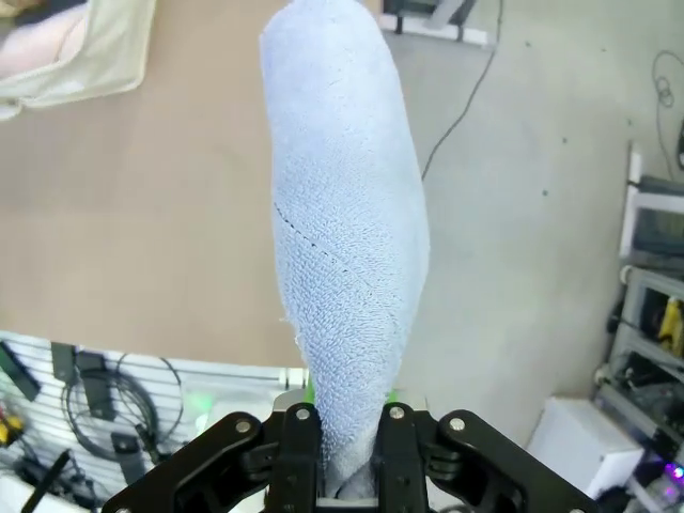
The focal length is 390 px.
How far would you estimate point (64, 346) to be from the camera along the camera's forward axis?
0.612 metres

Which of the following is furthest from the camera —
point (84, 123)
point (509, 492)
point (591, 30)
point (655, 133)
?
point (655, 133)

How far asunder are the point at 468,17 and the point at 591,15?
66.3 centimetres

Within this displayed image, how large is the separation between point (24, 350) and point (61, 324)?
33.3 centimetres

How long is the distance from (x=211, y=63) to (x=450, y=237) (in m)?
1.153

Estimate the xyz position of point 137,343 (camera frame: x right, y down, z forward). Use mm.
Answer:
(-285, 109, 480)

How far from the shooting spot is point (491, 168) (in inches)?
53.38

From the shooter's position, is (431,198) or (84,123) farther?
(431,198)

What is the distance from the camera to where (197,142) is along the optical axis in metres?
0.430

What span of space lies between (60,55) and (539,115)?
152.4 cm

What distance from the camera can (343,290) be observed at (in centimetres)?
11.1

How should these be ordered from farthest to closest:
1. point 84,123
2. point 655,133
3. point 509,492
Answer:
point 655,133 > point 84,123 > point 509,492

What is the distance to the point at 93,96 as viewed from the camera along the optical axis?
403 millimetres

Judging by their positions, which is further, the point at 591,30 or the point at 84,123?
the point at 591,30

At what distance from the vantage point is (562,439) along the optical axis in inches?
54.13

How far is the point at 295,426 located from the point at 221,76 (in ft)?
1.436

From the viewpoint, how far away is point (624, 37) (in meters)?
1.249

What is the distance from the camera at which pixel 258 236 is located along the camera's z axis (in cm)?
45.7

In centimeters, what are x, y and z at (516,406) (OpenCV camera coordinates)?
(79.7, 65.0, 158.1)

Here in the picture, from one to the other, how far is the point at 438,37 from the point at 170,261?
4.198ft

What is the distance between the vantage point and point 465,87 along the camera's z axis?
50.70 inches

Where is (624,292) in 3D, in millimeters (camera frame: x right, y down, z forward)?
(1327, 129, 1490)

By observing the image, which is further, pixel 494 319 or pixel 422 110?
pixel 494 319
